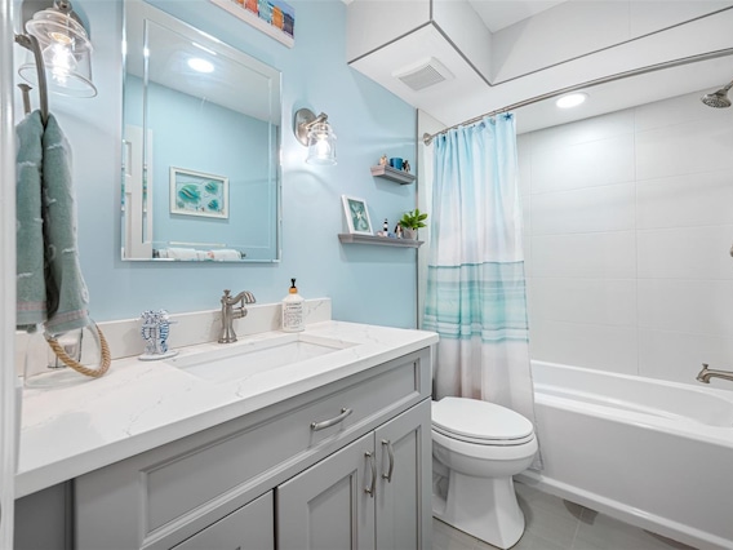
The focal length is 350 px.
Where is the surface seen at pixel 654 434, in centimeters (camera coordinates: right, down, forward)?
(128, 70, 148)

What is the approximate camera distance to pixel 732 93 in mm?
1841

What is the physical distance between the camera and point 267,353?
1228mm

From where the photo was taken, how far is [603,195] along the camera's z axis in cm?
227

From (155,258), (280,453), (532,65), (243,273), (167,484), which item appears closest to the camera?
(167,484)

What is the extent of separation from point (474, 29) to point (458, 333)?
160 centimetres

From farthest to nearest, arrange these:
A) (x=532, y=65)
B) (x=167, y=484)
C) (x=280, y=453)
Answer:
(x=532, y=65)
(x=280, y=453)
(x=167, y=484)

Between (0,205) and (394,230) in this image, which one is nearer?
(0,205)

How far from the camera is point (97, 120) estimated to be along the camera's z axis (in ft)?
3.20

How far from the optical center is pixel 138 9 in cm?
105

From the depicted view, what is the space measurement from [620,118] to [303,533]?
2.79 meters

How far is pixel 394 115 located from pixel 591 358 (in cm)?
205

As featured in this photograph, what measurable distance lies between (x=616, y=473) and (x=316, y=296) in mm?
1625

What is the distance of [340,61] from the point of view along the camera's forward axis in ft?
5.53

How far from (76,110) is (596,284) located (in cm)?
274

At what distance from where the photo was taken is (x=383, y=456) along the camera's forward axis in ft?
3.33

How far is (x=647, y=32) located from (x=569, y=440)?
6.22 ft

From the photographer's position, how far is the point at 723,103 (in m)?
1.62

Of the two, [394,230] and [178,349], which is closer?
[178,349]

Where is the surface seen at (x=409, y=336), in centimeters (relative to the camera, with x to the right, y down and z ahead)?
(15, 21, 120)

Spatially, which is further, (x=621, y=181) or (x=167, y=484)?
(x=621, y=181)

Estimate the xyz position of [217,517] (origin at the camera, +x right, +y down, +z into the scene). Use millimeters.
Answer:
(-273, 446, 650)

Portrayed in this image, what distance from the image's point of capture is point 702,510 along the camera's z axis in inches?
54.4
